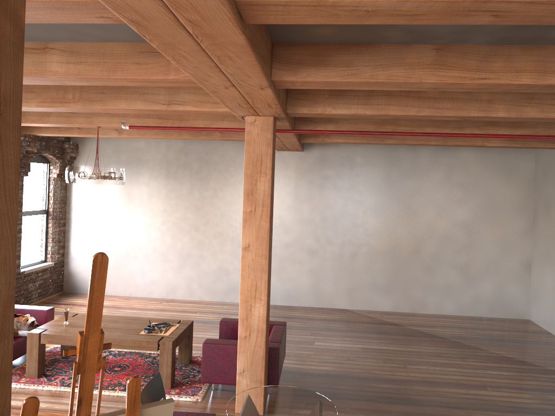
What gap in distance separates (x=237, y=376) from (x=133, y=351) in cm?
231

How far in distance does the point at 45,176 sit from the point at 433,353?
783 centimetres

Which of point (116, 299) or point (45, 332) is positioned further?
point (116, 299)

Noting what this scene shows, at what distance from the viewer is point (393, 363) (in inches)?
259

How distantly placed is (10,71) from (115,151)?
961 cm

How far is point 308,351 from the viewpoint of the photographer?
6.92 m

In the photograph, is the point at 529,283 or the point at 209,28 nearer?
the point at 209,28

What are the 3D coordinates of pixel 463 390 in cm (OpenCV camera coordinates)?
(223, 245, 574)

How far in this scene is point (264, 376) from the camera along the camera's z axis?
16.1 ft

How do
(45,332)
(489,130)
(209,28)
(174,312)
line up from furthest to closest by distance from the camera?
(174,312)
(489,130)
(45,332)
(209,28)

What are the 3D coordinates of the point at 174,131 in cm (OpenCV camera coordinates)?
(-172, -91, 803)

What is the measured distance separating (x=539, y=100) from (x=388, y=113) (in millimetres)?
1450

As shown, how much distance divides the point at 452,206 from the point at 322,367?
4546mm

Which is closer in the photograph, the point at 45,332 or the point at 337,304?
the point at 45,332

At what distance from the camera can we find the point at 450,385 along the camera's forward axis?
5886mm

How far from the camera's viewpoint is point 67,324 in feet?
19.7

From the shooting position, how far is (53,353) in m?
6.43

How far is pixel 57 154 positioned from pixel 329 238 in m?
5.66

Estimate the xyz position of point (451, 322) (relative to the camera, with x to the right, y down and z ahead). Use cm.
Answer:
(319, 250, 879)

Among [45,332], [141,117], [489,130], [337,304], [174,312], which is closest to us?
[45,332]

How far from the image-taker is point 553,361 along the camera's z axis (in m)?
6.86

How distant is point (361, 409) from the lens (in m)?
5.16

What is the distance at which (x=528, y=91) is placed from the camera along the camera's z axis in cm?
354
